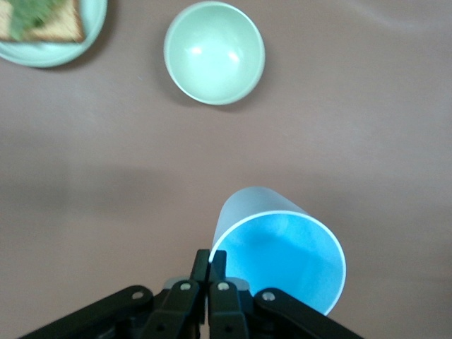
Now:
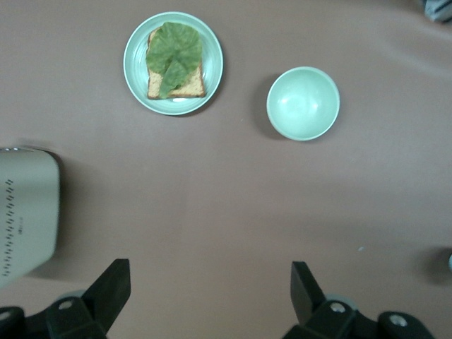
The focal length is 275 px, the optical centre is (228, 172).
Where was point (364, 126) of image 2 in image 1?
[300, 91]
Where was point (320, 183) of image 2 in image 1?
[245, 163]
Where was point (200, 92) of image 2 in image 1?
[77, 36]
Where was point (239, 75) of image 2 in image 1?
[134, 15]
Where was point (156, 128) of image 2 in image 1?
[17, 87]
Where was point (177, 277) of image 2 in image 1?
[61, 289]
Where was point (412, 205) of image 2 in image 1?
[355, 190]
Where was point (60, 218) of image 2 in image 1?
out of view
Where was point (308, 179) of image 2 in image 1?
[231, 158]
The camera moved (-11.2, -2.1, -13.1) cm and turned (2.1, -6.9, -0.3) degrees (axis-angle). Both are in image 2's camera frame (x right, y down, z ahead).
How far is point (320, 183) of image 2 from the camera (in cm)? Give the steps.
Match in image 1: (245, 163)
Lens distortion: small
Without the rotation = (245, 163) rotated by (-2.1, 6.9, 0.3) degrees = (279, 173)
Disparity in x = 279 - 320 = -41 px
Pixels from centre = 279 - 228 = 51 px
Depth = (focal length · move right - pixels from centre · move ahead) / disparity = (275 · (-11.2) - 51 · (-13.1)) / (-41) = (-3080 - (-668.1)) / (-41) = -2411.9 / (-41) = 58.8 cm
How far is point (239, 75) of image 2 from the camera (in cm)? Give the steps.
Match in image 1: (134, 15)
Lens distortion: small
Without the rotation = (134, 15) rotated by (-2.1, 6.9, 0.3) degrees = (172, 32)
Disparity in x = 172 - 239 = -67 px
Pixels from centre = 172 - 228 = -56 px
Depth = (focal length · move right - pixels from centre · move ahead) / disparity = (275 · (-11.2) - (-56) · (-13.1)) / (-67) = (-3080 - 733.6) / (-67) = -3813.6 / (-67) = 56.9 cm
